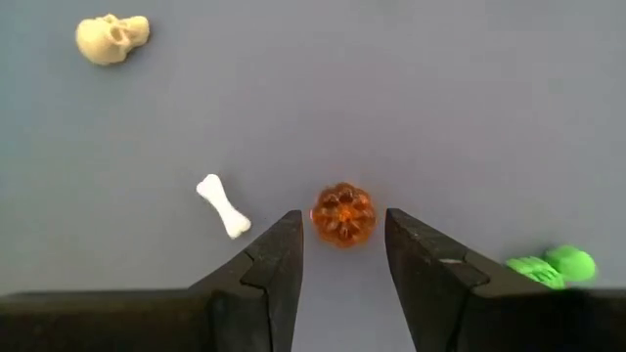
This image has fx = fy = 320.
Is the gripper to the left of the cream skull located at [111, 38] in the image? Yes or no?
No
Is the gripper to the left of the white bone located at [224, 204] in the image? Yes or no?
No
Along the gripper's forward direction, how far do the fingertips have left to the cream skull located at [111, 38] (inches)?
1.0 in.
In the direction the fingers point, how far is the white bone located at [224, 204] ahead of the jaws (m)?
Roughly 0.013 m ahead of the tips.
